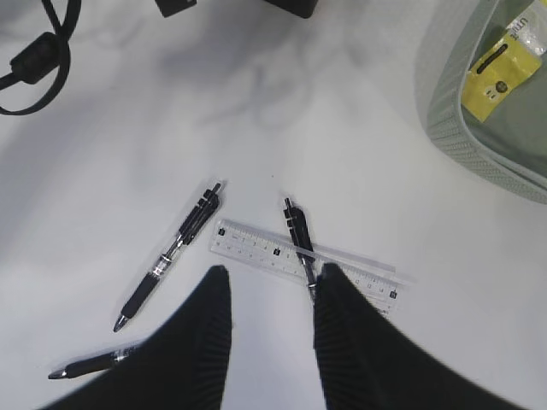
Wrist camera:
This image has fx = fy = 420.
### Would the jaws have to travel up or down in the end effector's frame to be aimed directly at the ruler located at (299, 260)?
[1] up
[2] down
[2]

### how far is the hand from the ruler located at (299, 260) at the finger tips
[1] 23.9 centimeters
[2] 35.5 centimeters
[1]

